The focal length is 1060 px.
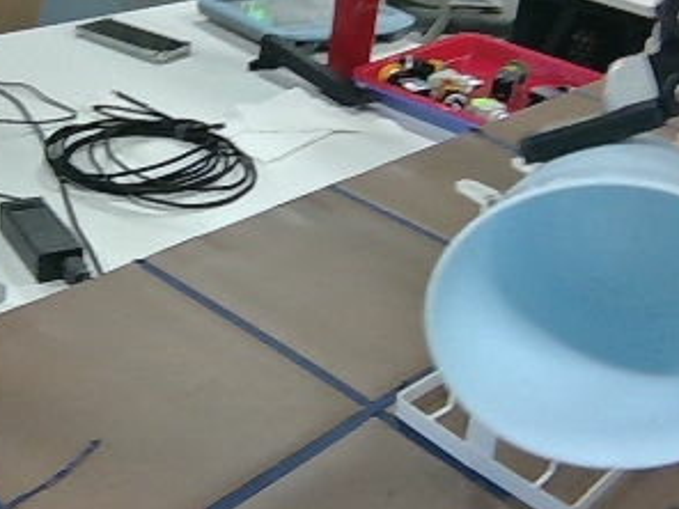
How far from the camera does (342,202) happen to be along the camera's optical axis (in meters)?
0.982

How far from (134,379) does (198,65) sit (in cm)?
81.9

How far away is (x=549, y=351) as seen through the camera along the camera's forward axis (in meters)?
0.317

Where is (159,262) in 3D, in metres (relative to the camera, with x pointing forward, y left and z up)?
(0.845, 0.144, -0.007)

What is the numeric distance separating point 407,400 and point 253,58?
88.0cm

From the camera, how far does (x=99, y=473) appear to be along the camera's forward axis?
2.074 ft

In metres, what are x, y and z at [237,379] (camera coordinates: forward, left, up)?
(0.729, 0.069, -0.084)

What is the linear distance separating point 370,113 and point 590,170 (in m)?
1.120

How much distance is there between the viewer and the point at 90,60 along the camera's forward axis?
141.6cm

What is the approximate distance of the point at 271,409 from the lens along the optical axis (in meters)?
0.708

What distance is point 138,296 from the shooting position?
31.45 inches

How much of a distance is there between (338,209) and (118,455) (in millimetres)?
381

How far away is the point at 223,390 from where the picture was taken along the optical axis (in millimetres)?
717

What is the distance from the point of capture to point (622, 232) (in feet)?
1.018

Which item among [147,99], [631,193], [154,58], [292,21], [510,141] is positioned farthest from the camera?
[292,21]

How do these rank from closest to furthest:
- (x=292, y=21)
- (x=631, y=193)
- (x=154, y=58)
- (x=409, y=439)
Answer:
1. (x=631, y=193)
2. (x=409, y=439)
3. (x=154, y=58)
4. (x=292, y=21)

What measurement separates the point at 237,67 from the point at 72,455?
0.905 meters

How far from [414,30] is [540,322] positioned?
1.382 m

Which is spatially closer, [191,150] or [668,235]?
[668,235]

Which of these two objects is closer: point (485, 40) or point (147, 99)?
point (147, 99)

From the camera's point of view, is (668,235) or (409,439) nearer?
(668,235)

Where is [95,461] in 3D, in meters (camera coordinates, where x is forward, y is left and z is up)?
(0.639, 0.145, -0.123)

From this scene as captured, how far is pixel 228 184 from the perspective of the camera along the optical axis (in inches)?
45.11
